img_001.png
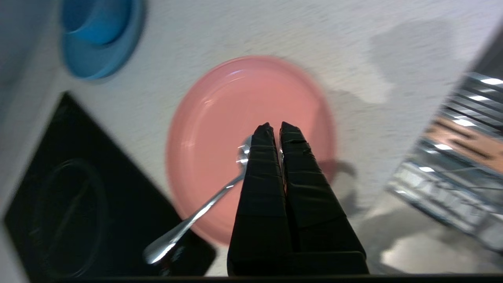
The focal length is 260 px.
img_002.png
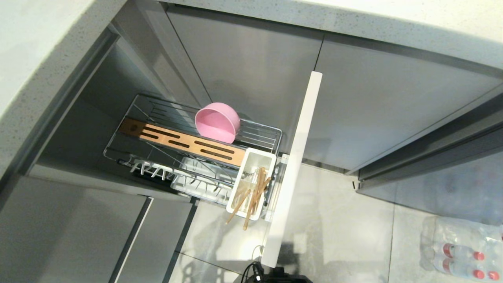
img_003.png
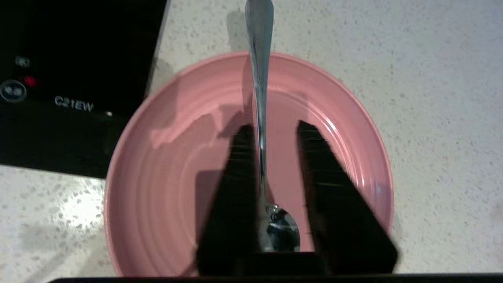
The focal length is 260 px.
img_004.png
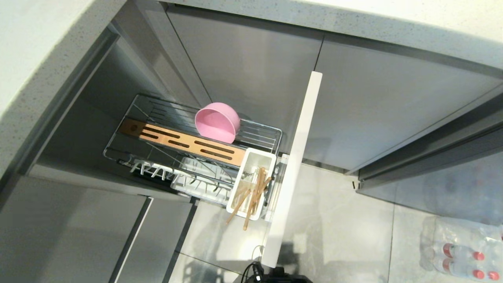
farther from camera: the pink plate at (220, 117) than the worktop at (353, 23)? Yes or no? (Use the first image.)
yes
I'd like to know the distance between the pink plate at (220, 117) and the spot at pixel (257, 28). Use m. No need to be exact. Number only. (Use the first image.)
0.12
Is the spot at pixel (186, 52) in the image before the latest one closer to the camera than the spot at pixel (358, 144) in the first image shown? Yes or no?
yes
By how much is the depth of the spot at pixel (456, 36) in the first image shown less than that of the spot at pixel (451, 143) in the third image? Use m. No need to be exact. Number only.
0.04
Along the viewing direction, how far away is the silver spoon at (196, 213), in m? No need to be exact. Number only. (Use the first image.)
0.30
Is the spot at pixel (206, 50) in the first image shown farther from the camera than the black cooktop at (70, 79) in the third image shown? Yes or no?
yes
